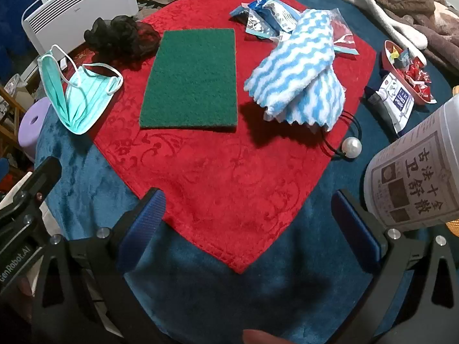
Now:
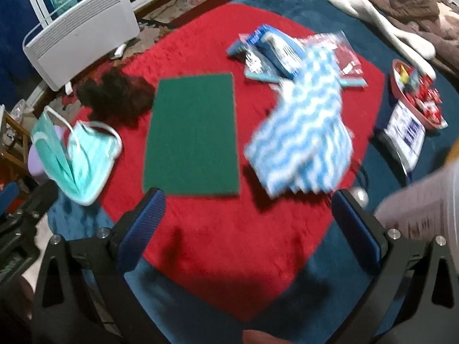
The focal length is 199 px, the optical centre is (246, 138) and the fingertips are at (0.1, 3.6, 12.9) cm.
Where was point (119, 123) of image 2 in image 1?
[123, 66]
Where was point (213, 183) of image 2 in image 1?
[211, 116]
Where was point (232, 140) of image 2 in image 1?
[232, 80]
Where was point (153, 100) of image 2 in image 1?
[158, 48]
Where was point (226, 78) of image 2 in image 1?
[228, 32]
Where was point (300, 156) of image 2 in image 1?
[297, 82]
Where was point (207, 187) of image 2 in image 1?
[205, 119]
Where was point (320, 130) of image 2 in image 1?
[315, 66]
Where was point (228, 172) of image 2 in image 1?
[226, 107]
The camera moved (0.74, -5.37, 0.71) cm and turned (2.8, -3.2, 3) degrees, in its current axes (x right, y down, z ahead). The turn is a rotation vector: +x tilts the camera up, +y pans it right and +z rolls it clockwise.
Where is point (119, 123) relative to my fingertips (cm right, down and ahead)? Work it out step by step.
Match in image 1: (123, 66)
Lens distortion: too large to triangulate
Depth by eye ≈ 20.9 cm
Right of the camera ≈ -15.6 cm
Down from the camera ≈ -1.8 cm
From the fingertips = (right, down, depth) - fingertips = (-15.6, -1.8, 20.9) - (0.1, 3.6, 12.9) = (-15.7, -5.4, 8.0) cm
Is that point where the fingertips would close? no
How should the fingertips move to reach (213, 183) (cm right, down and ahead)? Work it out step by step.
Match in image 1: (211, 116)
Lens distortion: small
With the camera's turn undone = (211, 116) rotated by (-2.8, 3.2, -3) degrees = (222, 127)
Shift in y = 127 - 183 = -56 px
Pixels from centre = 127 - 138 = -11 px
Depth = (focal length · move down - pixels from centre · move ahead) / shift = (199 · (-5.37) - (-11) · 0.71) / (-56) = (-1068.63 - (-7.81)) / (-56) = -1060.82 / (-56) = 18.9 cm
Right of the camera ≈ -3.2 cm
Down from the camera ≈ 4.5 cm
From the fingertips = (right, down, depth) - fingertips = (-3.2, 4.5, 18.9) - (0.1, 3.6, 12.9) = (-3.3, 0.9, 6.0) cm
Is that point where the fingertips would close? no
